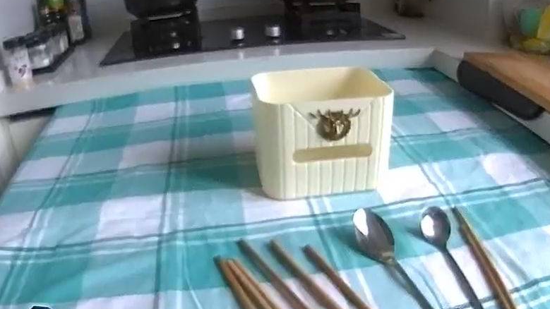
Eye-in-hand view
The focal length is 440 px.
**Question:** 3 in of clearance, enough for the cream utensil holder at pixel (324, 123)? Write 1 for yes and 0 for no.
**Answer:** 0

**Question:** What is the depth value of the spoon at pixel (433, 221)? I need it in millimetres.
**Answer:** 442

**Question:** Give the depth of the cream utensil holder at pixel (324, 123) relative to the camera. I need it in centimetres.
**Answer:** 48.3

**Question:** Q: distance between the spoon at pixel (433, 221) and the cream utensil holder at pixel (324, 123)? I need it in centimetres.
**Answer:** 16.4

